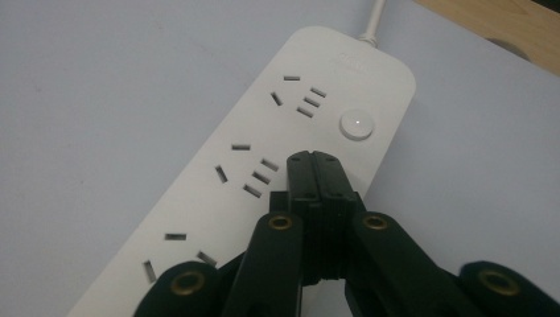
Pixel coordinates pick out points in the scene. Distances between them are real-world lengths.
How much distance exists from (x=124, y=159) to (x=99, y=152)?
0.014 metres

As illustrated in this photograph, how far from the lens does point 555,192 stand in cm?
14.7

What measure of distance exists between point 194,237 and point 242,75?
9.8 cm

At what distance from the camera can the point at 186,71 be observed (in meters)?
0.163

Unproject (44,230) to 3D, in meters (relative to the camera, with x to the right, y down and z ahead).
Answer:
(-0.105, 0.032, 0.127)

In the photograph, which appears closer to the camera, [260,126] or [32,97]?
[260,126]

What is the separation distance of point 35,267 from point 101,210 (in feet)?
0.107

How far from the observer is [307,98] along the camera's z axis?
126 mm

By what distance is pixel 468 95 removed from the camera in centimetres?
16.8

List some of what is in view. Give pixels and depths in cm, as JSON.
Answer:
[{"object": "round button", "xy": [355, 124], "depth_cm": 11.9}, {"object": "power strip", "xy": [264, 152], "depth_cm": 11.4}]

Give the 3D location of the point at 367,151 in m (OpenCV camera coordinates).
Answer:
(0.036, -0.003, 0.117)

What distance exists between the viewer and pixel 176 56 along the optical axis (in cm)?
16.8

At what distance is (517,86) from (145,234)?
8.51 inches

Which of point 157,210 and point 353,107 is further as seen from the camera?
point 353,107

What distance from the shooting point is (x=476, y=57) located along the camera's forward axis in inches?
7.10

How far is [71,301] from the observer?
11.6 centimetres

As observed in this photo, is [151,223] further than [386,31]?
No

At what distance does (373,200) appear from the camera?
140mm
